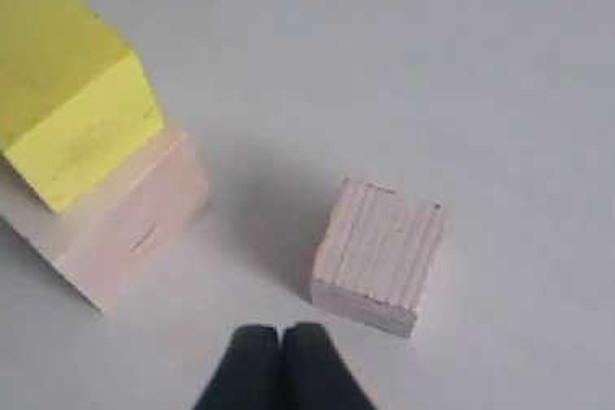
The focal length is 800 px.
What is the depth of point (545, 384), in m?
0.365
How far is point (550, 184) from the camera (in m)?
0.408
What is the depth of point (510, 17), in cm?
45.4
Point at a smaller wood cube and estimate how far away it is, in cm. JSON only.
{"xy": [379, 256], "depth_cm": 34.6}
